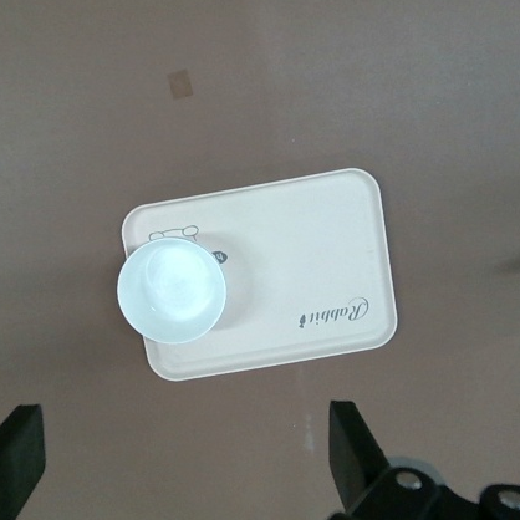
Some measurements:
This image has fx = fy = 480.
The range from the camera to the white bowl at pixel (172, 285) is 22.4 in.
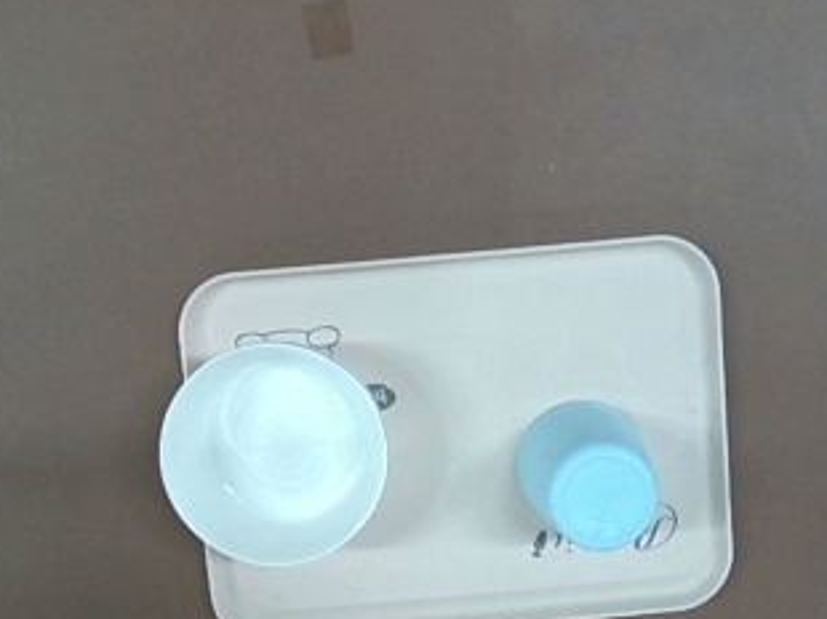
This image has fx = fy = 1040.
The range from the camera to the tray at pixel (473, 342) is 23.3 in.
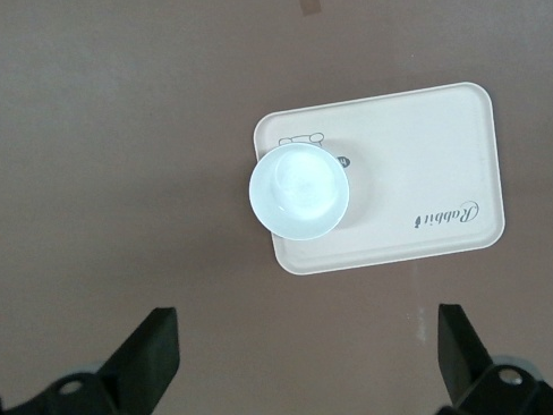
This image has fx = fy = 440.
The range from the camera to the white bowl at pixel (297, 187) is 22.2 in.
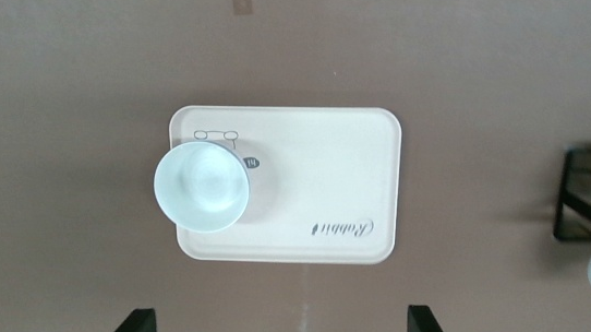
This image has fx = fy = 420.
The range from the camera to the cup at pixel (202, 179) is 22.3 in.
